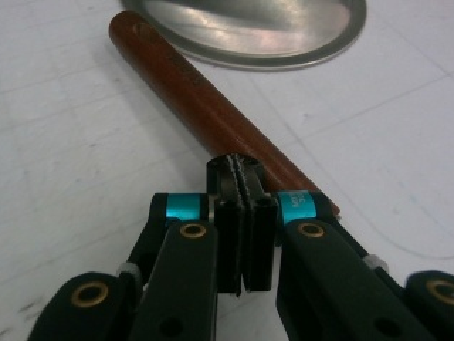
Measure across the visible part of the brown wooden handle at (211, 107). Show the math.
Actual span ≈ 1.6 cm
Edges: (191, 129), (223, 96)
Span in pixels = √((223 − 191)² + (129 − 96)²) = 46 px
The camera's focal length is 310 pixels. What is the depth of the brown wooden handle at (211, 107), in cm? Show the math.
Distance = focal length × actual span / span in pixels = 310 × 1.6 / 46 = 10.8 cm
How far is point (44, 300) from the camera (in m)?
0.093
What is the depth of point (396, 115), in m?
0.143
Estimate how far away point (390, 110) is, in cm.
14.5
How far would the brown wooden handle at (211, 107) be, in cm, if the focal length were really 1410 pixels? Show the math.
Distance = focal length × actual span / span in pixels = 1410 × 1.6 / 46 = 49.0 cm
